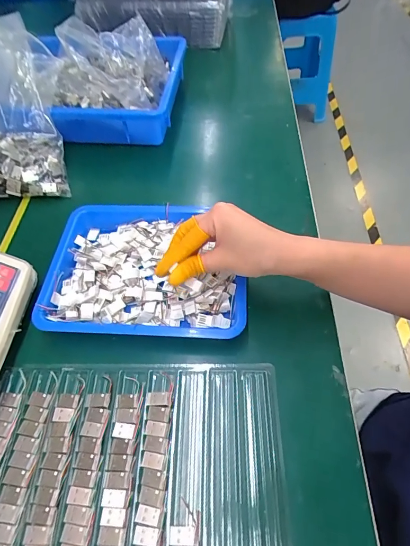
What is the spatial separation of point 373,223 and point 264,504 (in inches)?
55.43

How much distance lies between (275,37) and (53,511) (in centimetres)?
91.8

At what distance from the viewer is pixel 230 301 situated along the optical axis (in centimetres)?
36.8

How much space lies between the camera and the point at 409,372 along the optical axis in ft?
3.613

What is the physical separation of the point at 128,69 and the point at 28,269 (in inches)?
12.72

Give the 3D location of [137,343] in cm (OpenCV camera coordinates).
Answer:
(-7.0, 7.3, 36.5)

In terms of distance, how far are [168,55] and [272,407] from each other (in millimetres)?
626

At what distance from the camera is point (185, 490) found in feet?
0.926

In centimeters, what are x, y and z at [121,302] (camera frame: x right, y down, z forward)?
(-8.8, 3.2, 37.2)

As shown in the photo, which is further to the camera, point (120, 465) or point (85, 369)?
point (85, 369)

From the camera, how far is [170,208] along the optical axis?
431 millimetres

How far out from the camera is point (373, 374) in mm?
1130

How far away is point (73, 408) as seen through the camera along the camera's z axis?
31.9 cm

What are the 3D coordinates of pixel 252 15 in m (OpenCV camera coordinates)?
(0.110, -0.595, 0.812)

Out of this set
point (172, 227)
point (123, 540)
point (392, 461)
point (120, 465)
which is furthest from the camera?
point (172, 227)

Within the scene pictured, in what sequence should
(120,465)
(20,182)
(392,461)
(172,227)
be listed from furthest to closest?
(20,182) → (172,227) → (392,461) → (120,465)

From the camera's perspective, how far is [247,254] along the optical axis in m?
0.316

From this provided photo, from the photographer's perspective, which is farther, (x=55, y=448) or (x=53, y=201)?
(x=53, y=201)

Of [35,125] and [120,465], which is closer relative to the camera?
[120,465]

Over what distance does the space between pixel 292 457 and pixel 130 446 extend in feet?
0.451

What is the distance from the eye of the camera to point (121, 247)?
16.30 inches

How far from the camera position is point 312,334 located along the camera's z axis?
1.178ft

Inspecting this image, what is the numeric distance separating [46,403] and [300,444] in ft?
0.755
